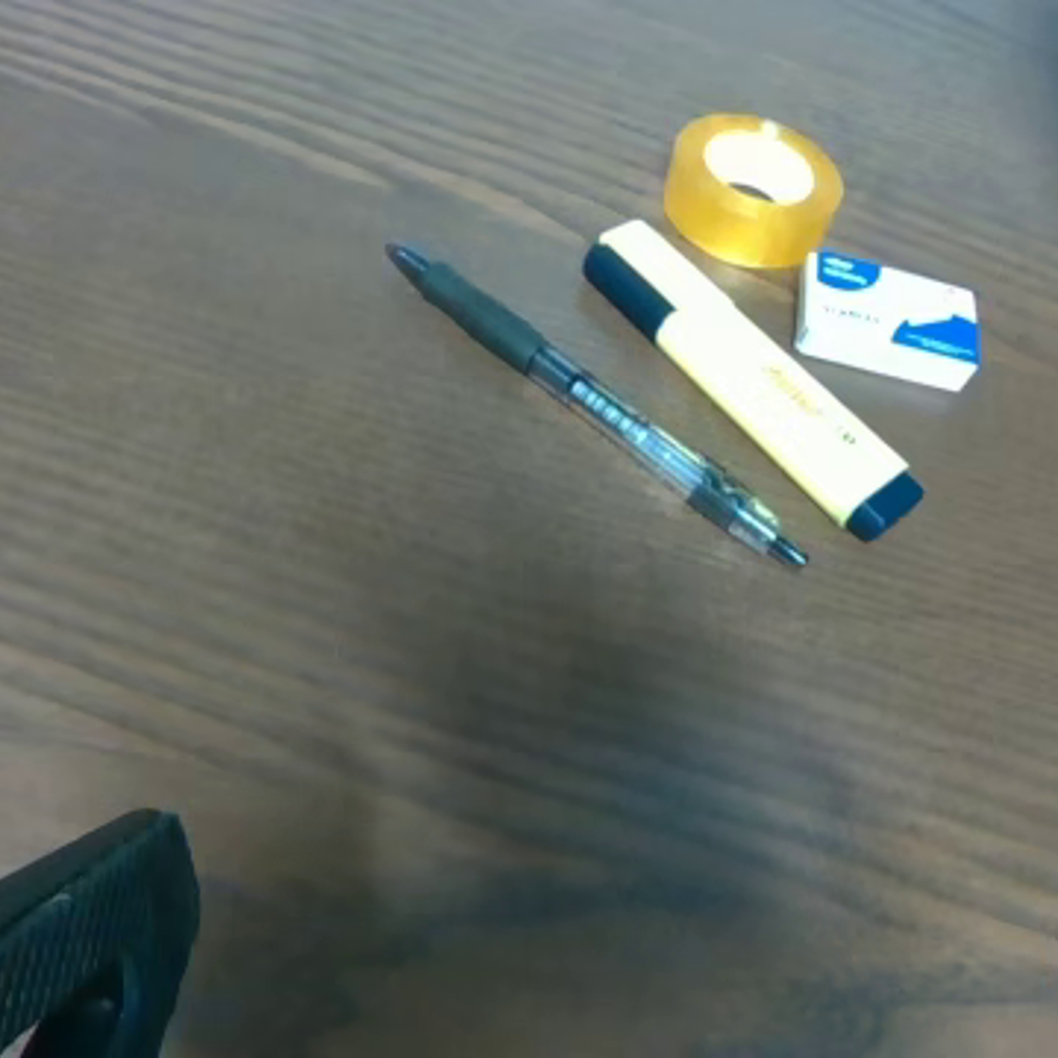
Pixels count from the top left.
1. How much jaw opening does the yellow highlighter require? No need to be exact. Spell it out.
Two centimetres
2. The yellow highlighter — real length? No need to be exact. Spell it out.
Twelve centimetres
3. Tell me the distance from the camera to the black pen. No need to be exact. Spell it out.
Twenty-five centimetres
